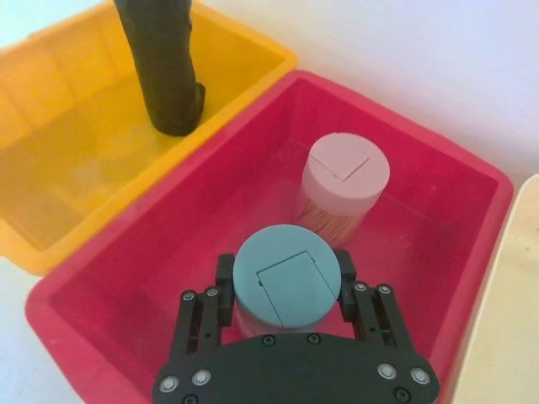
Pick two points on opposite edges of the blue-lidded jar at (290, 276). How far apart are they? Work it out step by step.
Actual span ~ 4.9 cm
Edges: (232, 276), (340, 276)
Span in pixels = 340 - 232 = 108 px
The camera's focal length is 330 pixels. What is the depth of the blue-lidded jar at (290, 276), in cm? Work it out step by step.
Distance = focal length * actual span / span in pixels = 330 * 4.9 / 108 = 15.0 cm
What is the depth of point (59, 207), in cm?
26.2
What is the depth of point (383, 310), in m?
0.142
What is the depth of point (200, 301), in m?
0.148
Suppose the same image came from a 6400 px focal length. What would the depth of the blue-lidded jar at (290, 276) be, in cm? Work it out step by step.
Distance = focal length * actual span / span in pixels = 6400 * 4.9 / 108 = 290.4 cm
